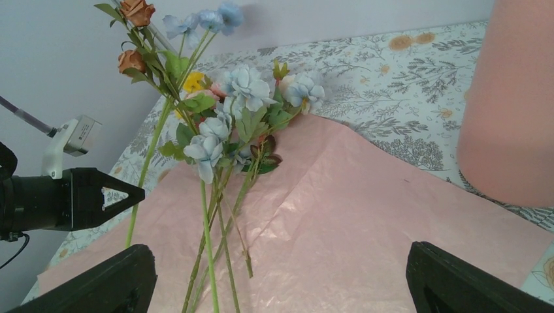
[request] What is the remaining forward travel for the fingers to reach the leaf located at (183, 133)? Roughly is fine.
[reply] 0.38 m
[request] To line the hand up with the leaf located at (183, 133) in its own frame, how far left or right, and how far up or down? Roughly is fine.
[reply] Left by 0.17 m and down by 0.09 m
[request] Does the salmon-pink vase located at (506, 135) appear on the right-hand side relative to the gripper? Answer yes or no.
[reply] Yes
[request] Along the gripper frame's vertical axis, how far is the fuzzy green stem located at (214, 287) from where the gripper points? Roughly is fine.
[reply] Down by 0.25 m
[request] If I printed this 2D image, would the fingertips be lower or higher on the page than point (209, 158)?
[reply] Lower
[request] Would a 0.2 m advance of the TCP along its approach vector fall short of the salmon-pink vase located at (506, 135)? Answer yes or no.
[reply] No
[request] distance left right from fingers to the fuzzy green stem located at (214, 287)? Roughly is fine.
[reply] Left by 0.09 m
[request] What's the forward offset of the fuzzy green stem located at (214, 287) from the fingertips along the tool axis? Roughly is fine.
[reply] 0.20 m
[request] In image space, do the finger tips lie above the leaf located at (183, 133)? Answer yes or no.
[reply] No
